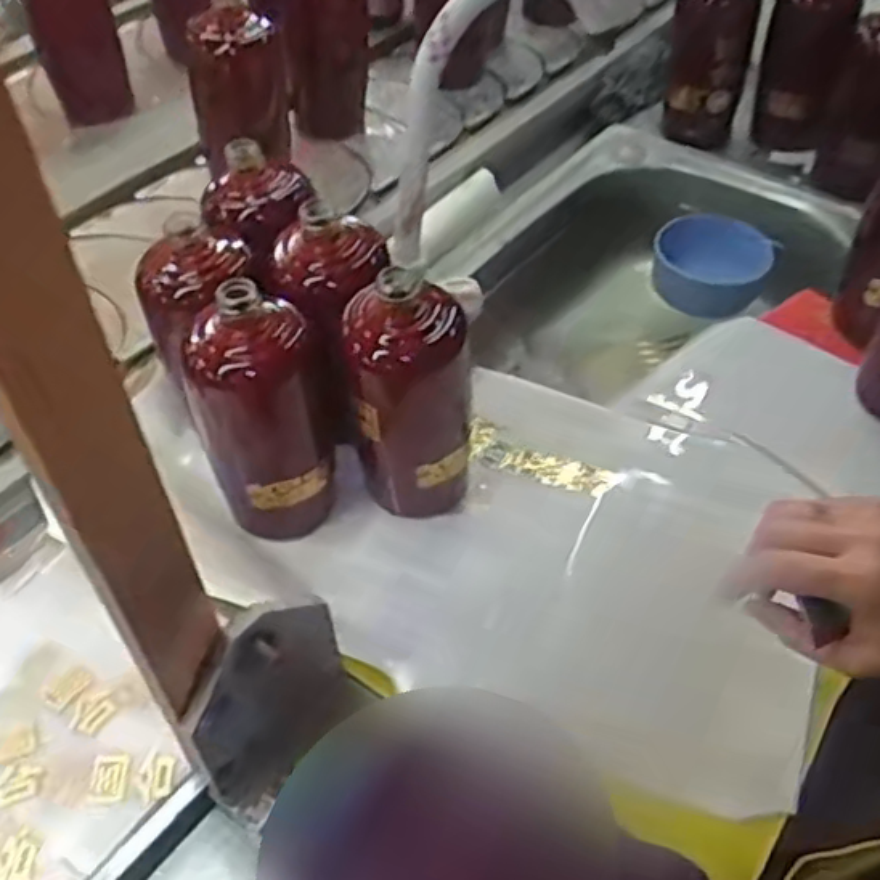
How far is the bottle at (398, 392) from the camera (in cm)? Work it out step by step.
Opposite edges: (403, 267), (411, 518)
True size: about 16.6 cm
Size in the image = sqrt((411 - 403)^2 + (518 - 267)^2) = 251 px
Focal length: about 920 px
Distance = focal length * true size / size in the image = 920 * 16.6 / 251 = 60.8 cm
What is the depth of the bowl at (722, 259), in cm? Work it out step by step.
Opposite edges: (651, 260), (776, 260)
True size: about 12.9 cm
Size in the image = 776 - 651 = 125 px
Distance = focal length * true size / size in the image = 920 * 12.9 / 125 = 94.9 cm
